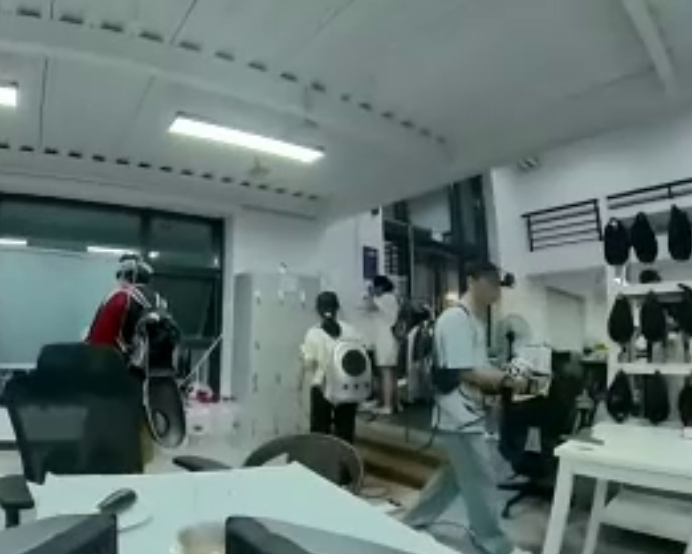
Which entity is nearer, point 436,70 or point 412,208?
point 436,70

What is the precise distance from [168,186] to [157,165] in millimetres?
243

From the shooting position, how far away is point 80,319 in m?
3.325

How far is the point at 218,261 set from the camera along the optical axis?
4.444 m

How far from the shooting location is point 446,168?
3809mm

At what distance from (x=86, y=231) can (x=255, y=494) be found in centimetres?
372.3

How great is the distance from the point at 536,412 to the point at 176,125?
288.9cm

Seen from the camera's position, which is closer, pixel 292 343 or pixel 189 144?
pixel 189 144

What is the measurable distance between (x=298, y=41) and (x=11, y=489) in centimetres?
261.3

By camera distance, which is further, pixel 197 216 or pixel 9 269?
pixel 197 216

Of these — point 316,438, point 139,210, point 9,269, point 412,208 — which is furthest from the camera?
point 412,208

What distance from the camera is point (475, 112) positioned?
10.784ft

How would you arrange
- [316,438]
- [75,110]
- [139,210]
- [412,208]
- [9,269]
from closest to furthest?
[316,438]
[75,110]
[9,269]
[139,210]
[412,208]

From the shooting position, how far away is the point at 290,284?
13.671 ft

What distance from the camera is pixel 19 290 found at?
2.953 m

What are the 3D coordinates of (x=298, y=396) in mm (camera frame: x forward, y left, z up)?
(4066, 440, -1213)

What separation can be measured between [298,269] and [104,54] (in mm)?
3226

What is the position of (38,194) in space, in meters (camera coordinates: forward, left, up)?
(3.204, 2.960, 0.939)

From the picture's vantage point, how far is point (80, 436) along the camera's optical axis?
3.484ft

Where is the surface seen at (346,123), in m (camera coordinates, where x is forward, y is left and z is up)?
(2.977, -0.041, 1.102)

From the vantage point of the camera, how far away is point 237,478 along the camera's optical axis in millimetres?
928

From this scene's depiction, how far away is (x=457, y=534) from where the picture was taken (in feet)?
7.586

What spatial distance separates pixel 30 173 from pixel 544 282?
6.155 m
